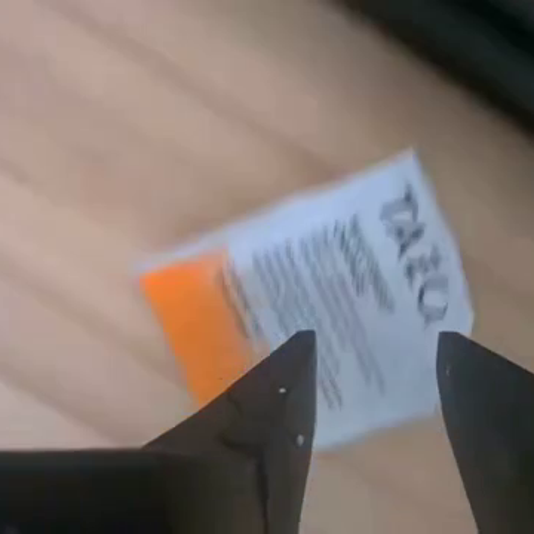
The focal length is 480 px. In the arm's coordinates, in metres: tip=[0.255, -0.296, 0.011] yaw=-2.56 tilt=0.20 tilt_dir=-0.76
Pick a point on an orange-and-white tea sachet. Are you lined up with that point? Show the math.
Orange-and-white tea sachet: at (313, 303)
Where the gripper would land: (380, 326)
Gap right in the picture ≈ -0.018 m
Gap up in the picture ≈ 0.006 m
Picture right, in the arm's axes = (cos(yaw), sin(yaw)) = (cos(-2.56), sin(-2.56)) = (-0.836, -0.549)
Picture up, in the arm's axes = (-sin(yaw), cos(yaw)) = (0.549, -0.836)
Move = gap right · picture right + gap up · picture up = -0.018 · (-0.836, -0.549) + 0.006 · (0.549, -0.836) = (0.018, 0.005) m
Goal = tip + move = (0.255, -0.296) + (0.018, 0.005) = (0.273, -0.291) m
Length of the move = √(0.018² + 0.005²) = 0.019 m
Lined up (within 0.02 m)? 0.019 < 0.02, so yes
